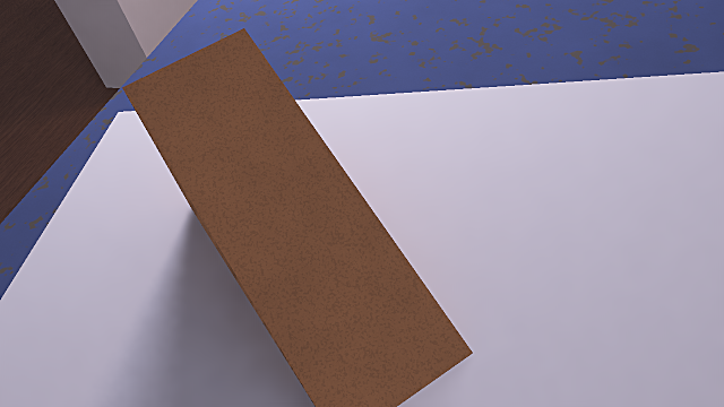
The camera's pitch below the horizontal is 45 deg.
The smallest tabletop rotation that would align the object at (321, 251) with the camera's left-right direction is 58 deg.
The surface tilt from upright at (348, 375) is 64 deg.
